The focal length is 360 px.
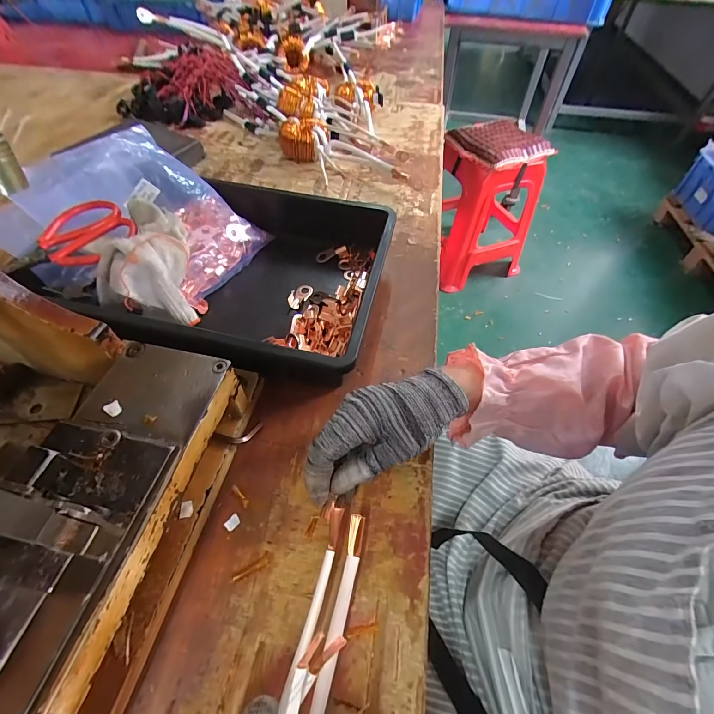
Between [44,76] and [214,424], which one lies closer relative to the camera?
[214,424]

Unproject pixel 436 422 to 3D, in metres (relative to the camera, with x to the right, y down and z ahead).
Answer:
(0.060, 0.050, 0.271)

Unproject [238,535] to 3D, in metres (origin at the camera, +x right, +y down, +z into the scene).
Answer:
(-0.094, 0.142, 0.285)

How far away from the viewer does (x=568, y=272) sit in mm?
1416

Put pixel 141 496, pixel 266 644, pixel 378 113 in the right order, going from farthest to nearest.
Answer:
1. pixel 378 113
2. pixel 266 644
3. pixel 141 496

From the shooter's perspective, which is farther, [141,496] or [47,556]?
[141,496]

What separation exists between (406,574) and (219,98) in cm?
89.1

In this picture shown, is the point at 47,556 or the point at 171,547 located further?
the point at 171,547

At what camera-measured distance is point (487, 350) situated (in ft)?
4.20

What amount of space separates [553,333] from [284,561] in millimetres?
1293

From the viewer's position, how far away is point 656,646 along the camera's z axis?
0.495 ft

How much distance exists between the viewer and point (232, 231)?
0.44 metres

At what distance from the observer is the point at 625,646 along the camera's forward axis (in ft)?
0.55

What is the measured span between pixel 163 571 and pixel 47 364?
214 millimetres

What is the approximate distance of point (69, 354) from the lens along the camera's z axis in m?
0.30

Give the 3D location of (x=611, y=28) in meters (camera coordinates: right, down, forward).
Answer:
(1.236, -1.594, 1.733)

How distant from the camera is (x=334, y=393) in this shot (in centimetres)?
36.5

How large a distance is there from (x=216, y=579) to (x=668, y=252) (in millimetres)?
1846

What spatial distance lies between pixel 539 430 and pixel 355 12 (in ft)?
3.48

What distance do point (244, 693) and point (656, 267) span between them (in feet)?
5.84

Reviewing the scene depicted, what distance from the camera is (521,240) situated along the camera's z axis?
1.25 meters

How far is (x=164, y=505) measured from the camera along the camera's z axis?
22.6cm

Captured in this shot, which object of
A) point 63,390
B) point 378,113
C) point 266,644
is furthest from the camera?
point 378,113
